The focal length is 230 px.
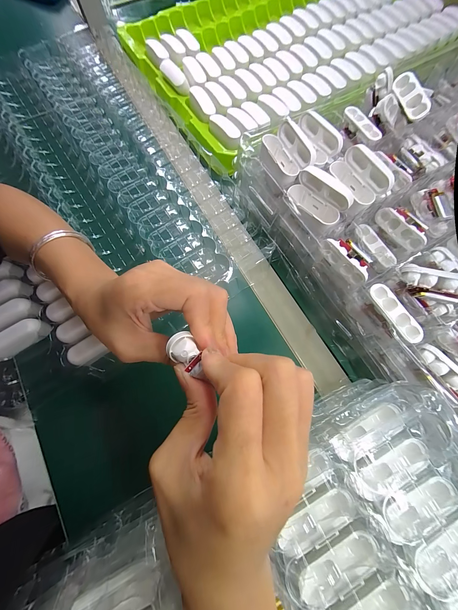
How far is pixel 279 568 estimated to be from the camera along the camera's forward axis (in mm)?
160

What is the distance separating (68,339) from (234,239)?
0.242m

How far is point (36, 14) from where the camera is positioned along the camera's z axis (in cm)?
51.6

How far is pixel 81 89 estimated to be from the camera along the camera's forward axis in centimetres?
41.9

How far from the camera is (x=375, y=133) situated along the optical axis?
28.9 cm

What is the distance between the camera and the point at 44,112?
396 mm

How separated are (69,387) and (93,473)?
0.103 m

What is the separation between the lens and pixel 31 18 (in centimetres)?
51.9

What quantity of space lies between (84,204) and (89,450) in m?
0.332

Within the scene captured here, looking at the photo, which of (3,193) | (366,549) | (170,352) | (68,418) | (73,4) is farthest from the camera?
(73,4)

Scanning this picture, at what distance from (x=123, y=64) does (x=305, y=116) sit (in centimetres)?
38.9

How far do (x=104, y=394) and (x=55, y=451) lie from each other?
0.071 m

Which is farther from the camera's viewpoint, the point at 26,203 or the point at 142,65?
the point at 142,65

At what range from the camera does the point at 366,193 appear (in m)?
0.262

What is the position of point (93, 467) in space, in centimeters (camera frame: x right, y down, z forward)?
(-15.4, 18.5, 26.2)

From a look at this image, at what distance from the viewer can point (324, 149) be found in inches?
10.88

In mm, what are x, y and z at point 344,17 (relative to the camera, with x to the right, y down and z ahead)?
(211, -524, 420)

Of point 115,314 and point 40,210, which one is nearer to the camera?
point 115,314

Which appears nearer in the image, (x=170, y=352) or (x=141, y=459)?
(x=170, y=352)

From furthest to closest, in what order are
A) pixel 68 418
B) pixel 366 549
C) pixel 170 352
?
pixel 68 418 → pixel 366 549 → pixel 170 352

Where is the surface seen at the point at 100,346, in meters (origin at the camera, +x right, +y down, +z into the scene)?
(-0.145, 0.046, 0.260)

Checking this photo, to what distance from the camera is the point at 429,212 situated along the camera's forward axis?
0.892 feet

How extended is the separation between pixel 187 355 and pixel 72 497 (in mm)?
241
